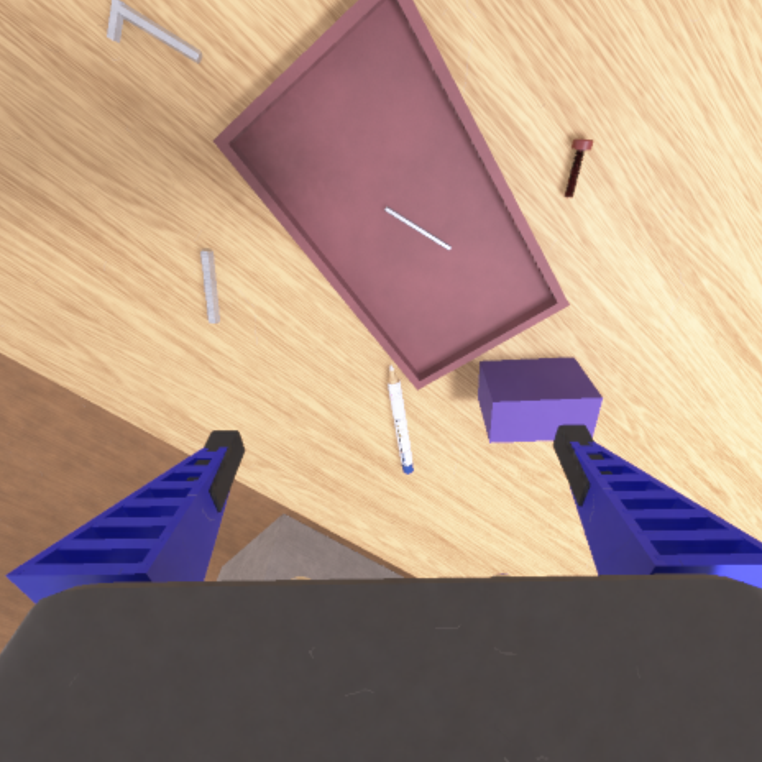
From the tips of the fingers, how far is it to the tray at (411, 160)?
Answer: About 19.3 centimetres
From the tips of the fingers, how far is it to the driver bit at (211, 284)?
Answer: About 22.3 centimetres
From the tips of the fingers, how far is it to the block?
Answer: About 18.4 centimetres
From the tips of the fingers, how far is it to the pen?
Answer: About 22.4 centimetres
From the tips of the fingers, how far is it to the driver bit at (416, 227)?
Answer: About 18.2 centimetres
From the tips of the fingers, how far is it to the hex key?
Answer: About 25.4 centimetres
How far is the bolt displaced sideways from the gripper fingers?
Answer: Right by 10.8 centimetres
